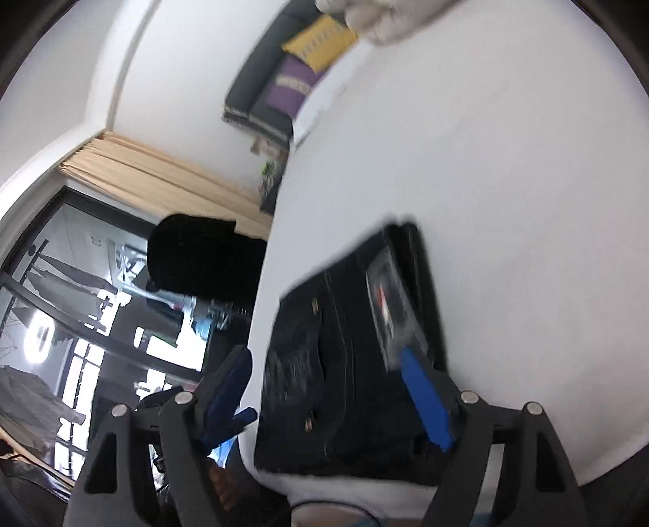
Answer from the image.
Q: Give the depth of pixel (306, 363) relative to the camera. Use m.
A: 0.24
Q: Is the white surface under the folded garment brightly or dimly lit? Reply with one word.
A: Brightly
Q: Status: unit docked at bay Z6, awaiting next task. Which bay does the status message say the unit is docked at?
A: The unit is docked at bay Z6.
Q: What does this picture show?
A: It shows a gripper with blue-tipped fingers near a folded black garment on a white, bed-like surface in a room.
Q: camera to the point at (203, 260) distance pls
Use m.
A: 1.31
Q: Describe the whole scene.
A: A folded black garment with a clear plastic piece on it lies on a white surface that looks like a bed, with the gripper's dark, blue-tipped fingers close to it. Yellow and purple cushions rest against a grey backrest at the top. On the left are beige curtains and a dark-framed glass panel with clothes and bright lights visible in it.
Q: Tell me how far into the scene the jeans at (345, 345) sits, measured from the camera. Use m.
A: 0.20
